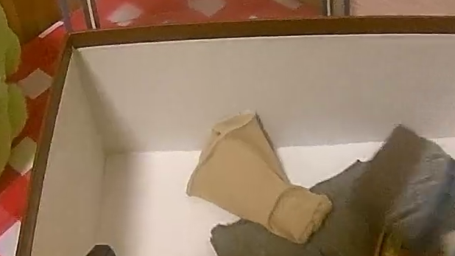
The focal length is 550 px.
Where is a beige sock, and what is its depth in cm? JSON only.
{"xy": [238, 175], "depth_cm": 34.7}
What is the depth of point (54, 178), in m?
0.271
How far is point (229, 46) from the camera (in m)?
0.316
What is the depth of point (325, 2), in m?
0.411
